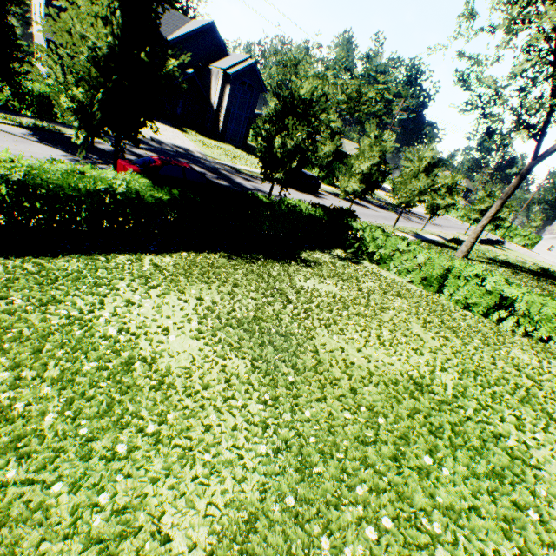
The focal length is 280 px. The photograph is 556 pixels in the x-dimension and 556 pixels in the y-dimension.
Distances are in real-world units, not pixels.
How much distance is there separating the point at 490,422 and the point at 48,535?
5.35 metres

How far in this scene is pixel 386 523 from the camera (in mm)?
2426

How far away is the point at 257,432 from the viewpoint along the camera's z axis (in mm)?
3443

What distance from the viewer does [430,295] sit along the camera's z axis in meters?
10.7

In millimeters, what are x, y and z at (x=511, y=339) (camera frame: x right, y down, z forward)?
(6948, 1824, 8281)

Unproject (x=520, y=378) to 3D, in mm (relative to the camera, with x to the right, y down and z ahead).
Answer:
(5121, 2116, 5863)

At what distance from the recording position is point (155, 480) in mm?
2748

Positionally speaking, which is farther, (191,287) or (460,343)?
(460,343)

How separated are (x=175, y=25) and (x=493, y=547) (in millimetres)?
46078

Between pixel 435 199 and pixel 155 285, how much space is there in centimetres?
3028

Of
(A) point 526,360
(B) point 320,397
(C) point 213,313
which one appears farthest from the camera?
(A) point 526,360

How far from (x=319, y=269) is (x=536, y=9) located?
2110 cm

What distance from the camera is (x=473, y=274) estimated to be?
32.8 feet

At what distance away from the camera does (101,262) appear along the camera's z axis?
6461 mm

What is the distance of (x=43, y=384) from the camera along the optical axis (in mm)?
3434

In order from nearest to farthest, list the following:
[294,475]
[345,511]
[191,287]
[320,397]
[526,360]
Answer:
[345,511] < [294,475] < [320,397] < [191,287] < [526,360]

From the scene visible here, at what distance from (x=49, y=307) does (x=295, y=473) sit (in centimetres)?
459

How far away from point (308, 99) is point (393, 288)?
923cm

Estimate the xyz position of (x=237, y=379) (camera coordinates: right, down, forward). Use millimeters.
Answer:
(-614, 1539, 4227)

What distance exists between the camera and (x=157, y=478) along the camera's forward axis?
2.76 meters

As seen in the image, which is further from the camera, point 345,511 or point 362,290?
point 362,290

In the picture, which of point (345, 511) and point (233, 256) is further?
point (233, 256)

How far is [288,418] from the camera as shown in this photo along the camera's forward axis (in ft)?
12.4
